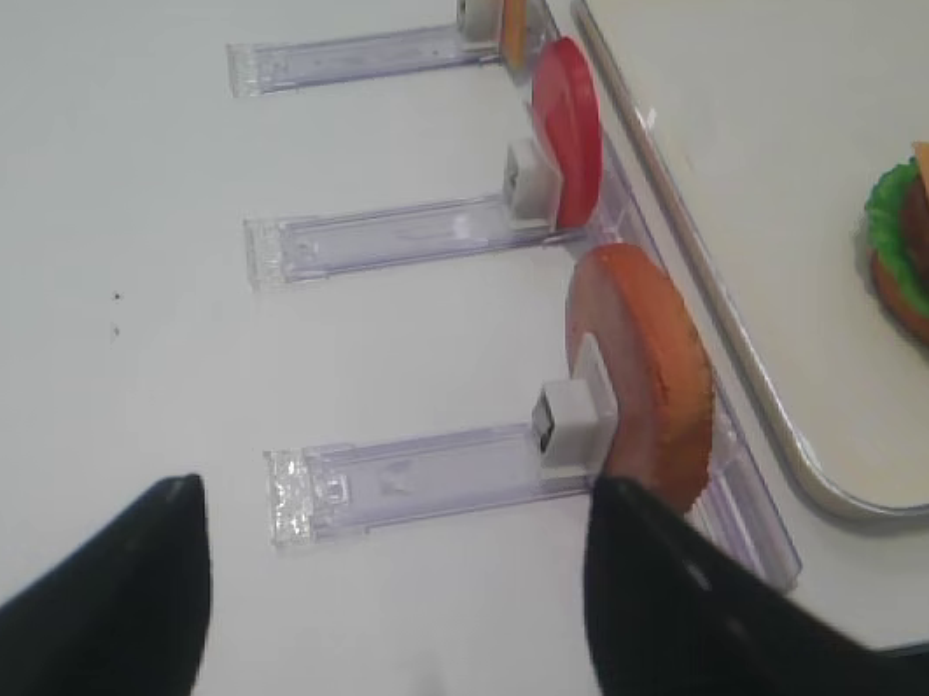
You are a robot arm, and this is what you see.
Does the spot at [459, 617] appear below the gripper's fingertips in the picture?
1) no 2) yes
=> 2
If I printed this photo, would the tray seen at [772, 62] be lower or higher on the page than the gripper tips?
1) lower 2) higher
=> 2
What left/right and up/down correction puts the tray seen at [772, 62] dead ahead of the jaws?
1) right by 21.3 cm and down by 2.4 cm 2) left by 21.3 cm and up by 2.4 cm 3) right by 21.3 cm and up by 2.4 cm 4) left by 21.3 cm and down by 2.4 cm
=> 3
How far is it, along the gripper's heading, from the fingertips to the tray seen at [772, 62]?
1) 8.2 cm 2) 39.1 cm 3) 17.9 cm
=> 2
